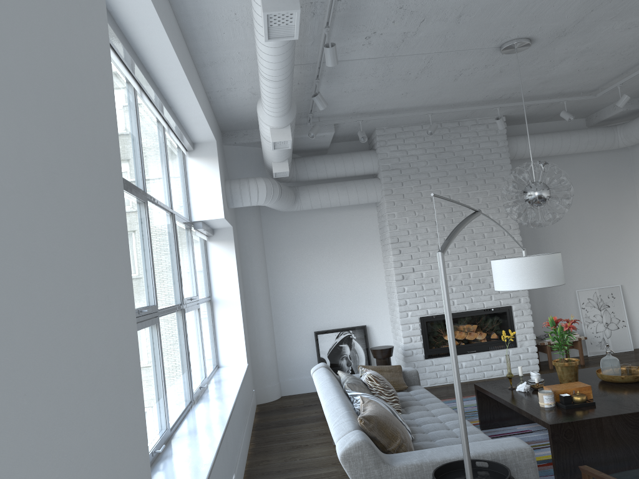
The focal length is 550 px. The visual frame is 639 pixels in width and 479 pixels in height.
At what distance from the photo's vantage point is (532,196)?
448cm

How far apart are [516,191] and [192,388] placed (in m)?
3.03

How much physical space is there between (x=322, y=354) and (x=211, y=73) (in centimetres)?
397

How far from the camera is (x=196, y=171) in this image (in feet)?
17.8

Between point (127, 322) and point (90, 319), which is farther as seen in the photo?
point (127, 322)

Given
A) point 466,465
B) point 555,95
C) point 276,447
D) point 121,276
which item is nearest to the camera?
point 121,276

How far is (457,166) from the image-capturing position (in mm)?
6908

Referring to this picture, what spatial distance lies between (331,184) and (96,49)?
5.33m

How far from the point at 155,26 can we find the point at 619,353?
701 cm

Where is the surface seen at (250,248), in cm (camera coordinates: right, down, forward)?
(-87, 11, 698)

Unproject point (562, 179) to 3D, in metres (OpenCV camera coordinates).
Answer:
(1.91, -0.47, 4.35)

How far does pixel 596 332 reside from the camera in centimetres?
741

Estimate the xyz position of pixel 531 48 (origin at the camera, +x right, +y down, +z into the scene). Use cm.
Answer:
(183, -165, 479)

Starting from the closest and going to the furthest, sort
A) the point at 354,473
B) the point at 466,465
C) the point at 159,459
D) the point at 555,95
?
the point at 466,465 → the point at 354,473 → the point at 159,459 → the point at 555,95

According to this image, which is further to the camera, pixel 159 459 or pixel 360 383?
pixel 360 383

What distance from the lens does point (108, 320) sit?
149 centimetres

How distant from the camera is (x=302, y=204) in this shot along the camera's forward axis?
6874 millimetres

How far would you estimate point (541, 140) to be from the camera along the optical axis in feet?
23.4

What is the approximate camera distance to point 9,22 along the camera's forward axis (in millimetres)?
1086

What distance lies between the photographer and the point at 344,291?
7.28 metres

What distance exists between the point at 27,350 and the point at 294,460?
3.94 metres

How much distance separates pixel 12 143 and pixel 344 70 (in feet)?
13.2

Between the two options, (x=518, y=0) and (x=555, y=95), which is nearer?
(x=518, y=0)
